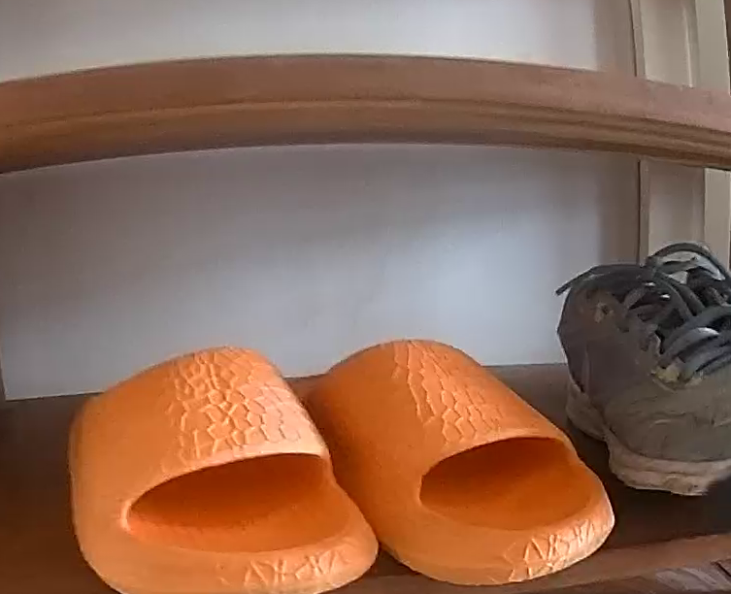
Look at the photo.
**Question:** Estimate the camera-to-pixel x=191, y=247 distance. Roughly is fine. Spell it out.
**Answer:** Fifty-three centimetres

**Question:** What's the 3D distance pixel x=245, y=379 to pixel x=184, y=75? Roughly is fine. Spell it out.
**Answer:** Thirteen centimetres

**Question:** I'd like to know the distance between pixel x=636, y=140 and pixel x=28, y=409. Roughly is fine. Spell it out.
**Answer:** Forty-three centimetres

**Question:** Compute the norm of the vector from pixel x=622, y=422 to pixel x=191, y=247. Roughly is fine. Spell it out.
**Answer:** Thirty-four centimetres

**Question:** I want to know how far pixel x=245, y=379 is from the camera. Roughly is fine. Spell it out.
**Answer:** Twenty-nine centimetres

